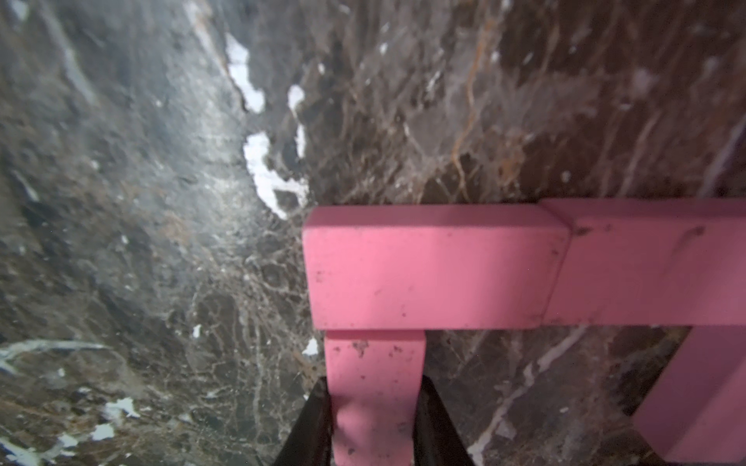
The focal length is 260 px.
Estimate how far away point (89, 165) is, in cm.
6.9
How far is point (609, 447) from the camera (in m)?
0.117
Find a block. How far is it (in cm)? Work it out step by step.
Pixel: (375, 363)
Opposite edges: (332, 398), (417, 398)
Size in the image = 417 - 332 = 85 px
Physical size ≈ 2.6 cm
Depth = focal length × physical size / size in the image = 260 × 2.6 / 85 = 8.0 cm
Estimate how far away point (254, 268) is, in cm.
8.1
